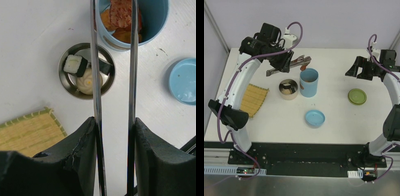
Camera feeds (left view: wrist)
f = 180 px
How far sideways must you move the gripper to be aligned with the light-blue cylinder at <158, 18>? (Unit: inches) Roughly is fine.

Right: 3 inches

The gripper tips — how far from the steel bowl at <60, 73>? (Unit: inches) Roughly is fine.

11 inches

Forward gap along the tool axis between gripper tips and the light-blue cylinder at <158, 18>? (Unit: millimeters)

209 millimeters

